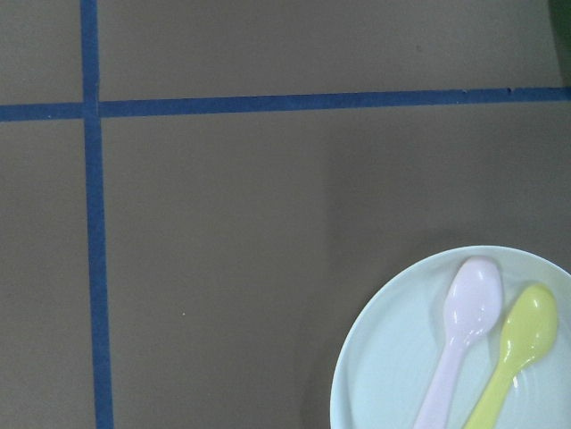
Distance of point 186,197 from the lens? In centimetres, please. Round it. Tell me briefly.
Roughly 25 centimeters.
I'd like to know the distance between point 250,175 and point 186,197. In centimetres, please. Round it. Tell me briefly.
About 4 centimeters.
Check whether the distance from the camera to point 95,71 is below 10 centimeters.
no
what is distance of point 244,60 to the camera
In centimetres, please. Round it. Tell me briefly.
It's roughly 26 centimeters from the lens.
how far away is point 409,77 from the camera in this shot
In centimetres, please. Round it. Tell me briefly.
Depth: 27 centimeters.
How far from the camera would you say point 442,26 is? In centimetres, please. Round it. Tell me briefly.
Point 442,26 sits about 27 centimeters away.
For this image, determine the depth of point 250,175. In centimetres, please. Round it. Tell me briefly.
About 26 centimeters.
